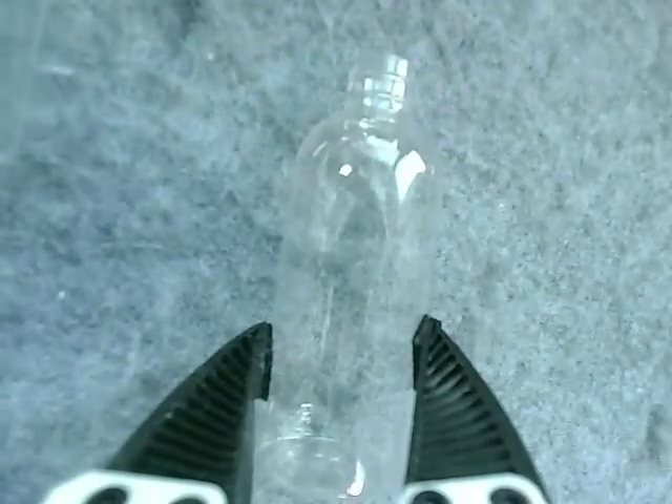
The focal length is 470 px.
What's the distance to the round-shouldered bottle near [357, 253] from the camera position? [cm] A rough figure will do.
The depth is 14 cm.
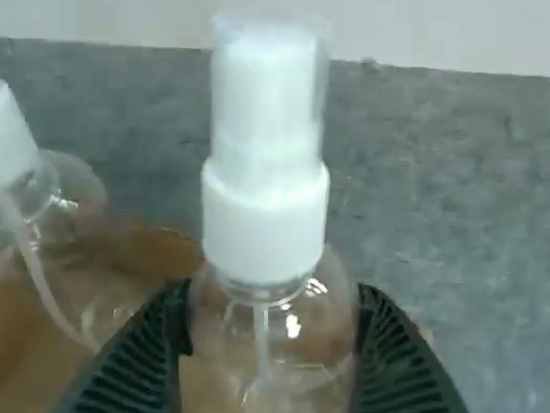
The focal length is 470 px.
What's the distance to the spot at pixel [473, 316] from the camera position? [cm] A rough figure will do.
The depth is 19 cm.
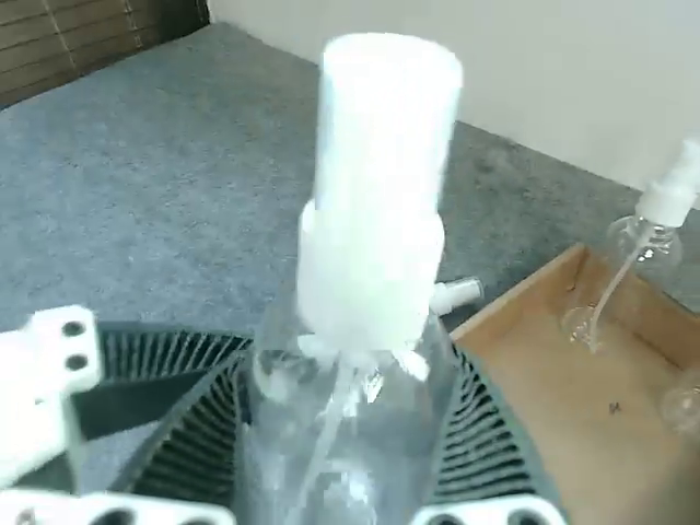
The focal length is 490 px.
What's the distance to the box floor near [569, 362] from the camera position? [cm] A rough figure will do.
The depth is 31 cm.
